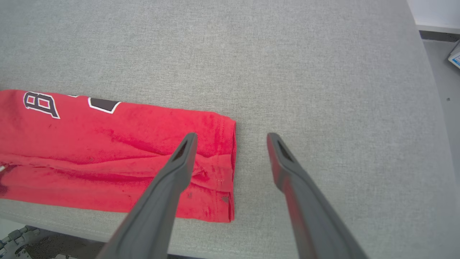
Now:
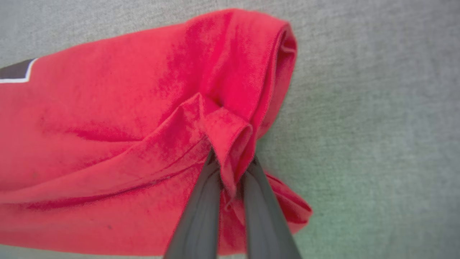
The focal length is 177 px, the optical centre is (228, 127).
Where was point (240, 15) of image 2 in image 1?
[220, 113]
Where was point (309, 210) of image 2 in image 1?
[230, 198]
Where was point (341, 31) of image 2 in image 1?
[255, 129]
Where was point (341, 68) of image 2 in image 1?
[252, 142]
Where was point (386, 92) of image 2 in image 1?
[266, 155]
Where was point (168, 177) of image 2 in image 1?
hidden
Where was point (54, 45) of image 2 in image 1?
[126, 94]
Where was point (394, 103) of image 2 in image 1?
[269, 160]
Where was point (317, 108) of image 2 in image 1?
[241, 155]
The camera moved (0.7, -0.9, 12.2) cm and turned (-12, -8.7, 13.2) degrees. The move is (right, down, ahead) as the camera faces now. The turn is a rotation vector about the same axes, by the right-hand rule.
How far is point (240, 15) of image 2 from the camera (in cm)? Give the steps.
In image 1: (220, 113)
Lens distortion: small
Corrected for the turn = (220, 113) rotated by (12, 8.7, -13.2) degrees = (239, 74)
Shift in y = 74 - 15 = 59 px
Pixels from centre = 74 - 127 = -53 px
Depth = (focal length × move down - pixels from centre × move ahead) / shift = (177 × (-0.9) - (-53) × 12.2) / 59 = (-159.3 - (-646.6)) / 59 = 487.3 / 59 = 8.3 cm
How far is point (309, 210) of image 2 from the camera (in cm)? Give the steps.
In image 1: (230, 198)
Lens distortion: small
Corrected for the turn = (230, 198) rotated by (12, 8.7, -13.2) degrees = (268, 154)
Shift in y = 154 - 210 = -56 px
Pixels from centre = 154 - 127 = 27 px
Depth = (focal length × move down - pixels from centre × move ahead) / shift = (177 × (-0.9) - 27 × 12.2) / (-56) = (-159.3 - 329.4) / (-56) = -488.7 / (-56) = 8.7 cm
